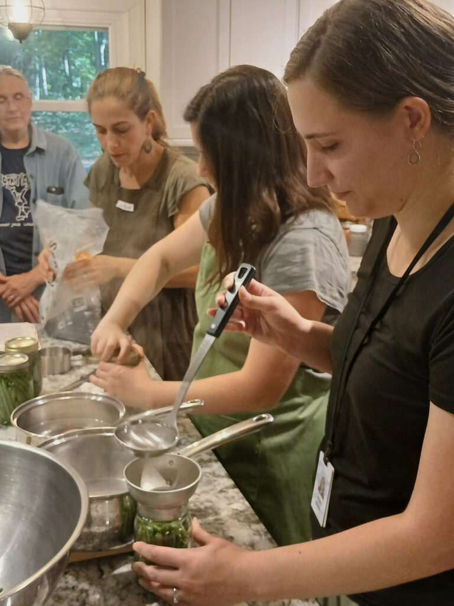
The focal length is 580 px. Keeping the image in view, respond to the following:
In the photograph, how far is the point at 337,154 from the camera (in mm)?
693

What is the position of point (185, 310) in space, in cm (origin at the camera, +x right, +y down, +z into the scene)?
(-13, 3, 182)

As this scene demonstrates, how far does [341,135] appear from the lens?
68cm

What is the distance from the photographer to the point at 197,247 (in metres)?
1.53

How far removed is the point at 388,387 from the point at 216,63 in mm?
1363

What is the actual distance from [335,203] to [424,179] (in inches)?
24.3

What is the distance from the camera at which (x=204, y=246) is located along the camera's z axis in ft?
4.91

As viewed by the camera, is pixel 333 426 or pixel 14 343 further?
pixel 14 343

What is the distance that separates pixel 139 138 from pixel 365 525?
4.53 feet

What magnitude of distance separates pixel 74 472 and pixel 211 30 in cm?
146

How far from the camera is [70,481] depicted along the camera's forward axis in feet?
2.36

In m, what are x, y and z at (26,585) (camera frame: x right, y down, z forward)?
(-0.19, 0.26, 0.54)

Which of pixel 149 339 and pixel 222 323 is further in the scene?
pixel 149 339

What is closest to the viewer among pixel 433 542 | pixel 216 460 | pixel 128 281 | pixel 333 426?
pixel 433 542

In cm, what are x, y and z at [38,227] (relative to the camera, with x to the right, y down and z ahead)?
(-57, -23, 174)

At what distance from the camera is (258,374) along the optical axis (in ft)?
3.80

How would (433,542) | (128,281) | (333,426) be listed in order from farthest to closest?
(128,281)
(333,426)
(433,542)

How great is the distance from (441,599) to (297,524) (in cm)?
59

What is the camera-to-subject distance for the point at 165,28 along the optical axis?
1.70 meters

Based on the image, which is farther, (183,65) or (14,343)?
(183,65)

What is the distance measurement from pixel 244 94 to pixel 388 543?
89cm

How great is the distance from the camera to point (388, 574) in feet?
2.07

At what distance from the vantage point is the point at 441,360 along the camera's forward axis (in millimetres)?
597
